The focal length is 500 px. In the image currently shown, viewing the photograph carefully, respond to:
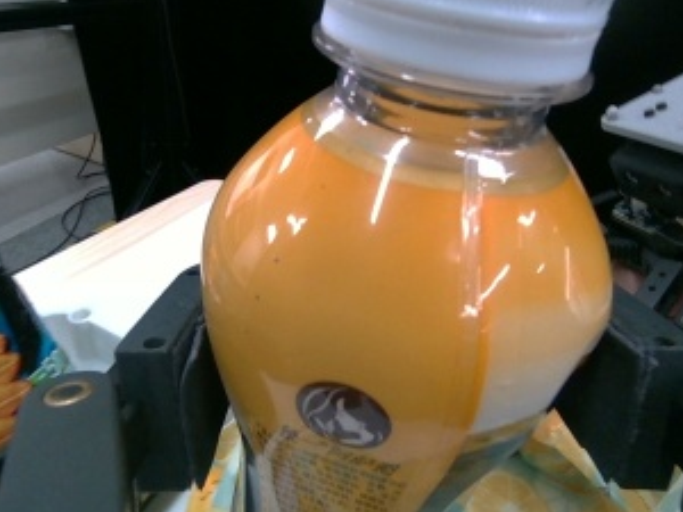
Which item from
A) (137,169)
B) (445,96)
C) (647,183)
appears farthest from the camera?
(137,169)

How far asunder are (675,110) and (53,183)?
2.040m

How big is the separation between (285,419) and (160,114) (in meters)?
1.466

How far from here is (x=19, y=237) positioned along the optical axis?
157.2cm

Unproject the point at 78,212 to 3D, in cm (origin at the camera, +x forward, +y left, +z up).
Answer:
(173.2, 93.0, 15.3)

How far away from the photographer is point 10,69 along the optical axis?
140.9cm

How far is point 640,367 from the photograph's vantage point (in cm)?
7.1

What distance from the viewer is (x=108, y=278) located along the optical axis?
421 millimetres

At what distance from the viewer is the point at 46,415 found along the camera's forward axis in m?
0.061

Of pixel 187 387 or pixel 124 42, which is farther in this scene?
pixel 124 42

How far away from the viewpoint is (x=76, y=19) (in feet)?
3.555

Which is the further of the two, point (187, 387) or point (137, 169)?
point (137, 169)

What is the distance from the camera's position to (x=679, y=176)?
0.769ft

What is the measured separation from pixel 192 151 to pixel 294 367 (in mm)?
1576

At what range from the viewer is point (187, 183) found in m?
1.508

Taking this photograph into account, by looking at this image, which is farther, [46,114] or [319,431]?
[46,114]

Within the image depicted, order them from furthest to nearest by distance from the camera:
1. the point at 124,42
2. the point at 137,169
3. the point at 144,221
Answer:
the point at 137,169, the point at 124,42, the point at 144,221

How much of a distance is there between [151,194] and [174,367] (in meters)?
1.536

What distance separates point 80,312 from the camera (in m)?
0.335

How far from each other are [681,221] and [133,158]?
56.25 inches

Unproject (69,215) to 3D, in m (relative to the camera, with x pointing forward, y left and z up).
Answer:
(1.709, 0.950, 0.143)

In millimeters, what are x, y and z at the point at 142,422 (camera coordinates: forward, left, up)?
(70, 28, -24)

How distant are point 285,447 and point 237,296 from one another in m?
0.023
